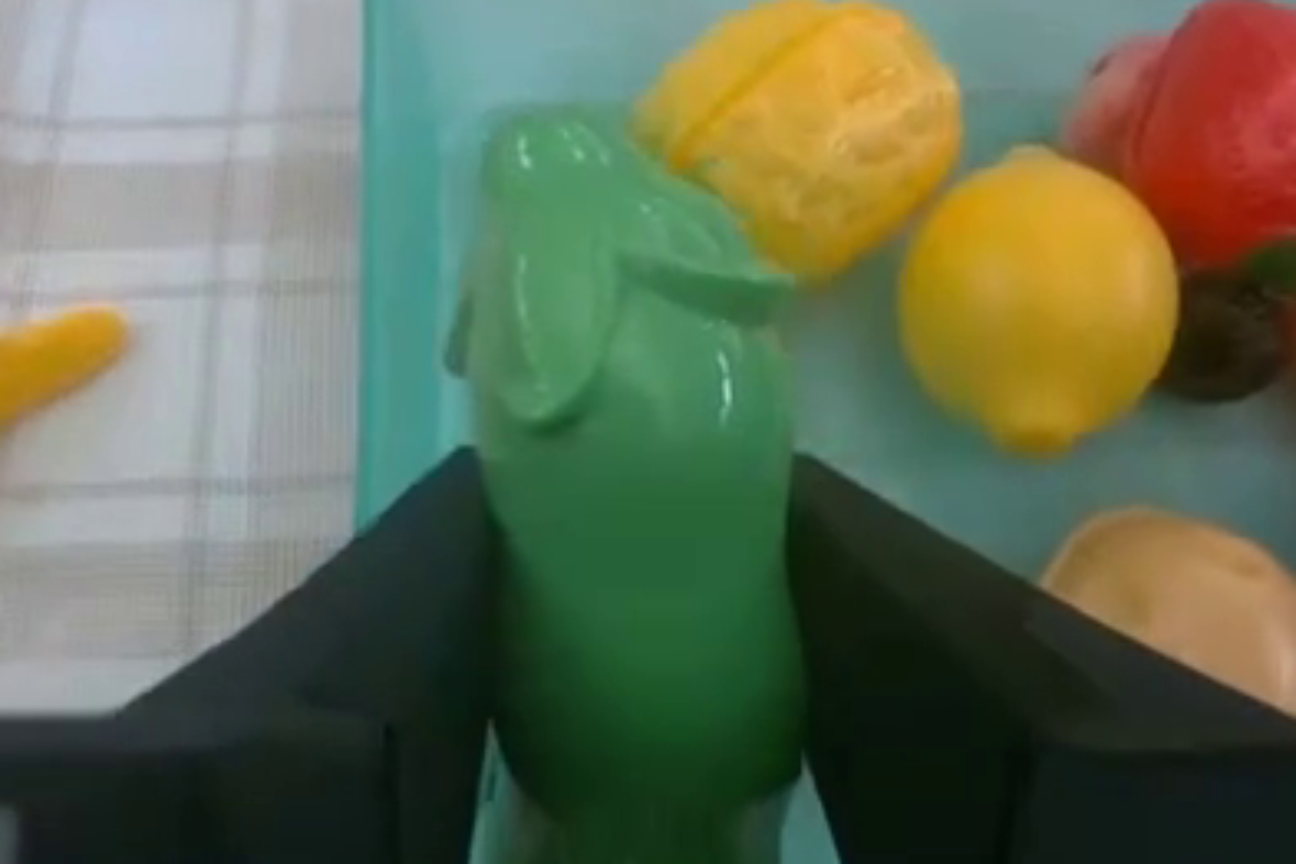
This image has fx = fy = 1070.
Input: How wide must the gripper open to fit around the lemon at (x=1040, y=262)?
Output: Looks like 4.5 cm.
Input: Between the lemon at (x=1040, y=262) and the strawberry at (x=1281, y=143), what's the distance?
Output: Close to 4.3 cm.
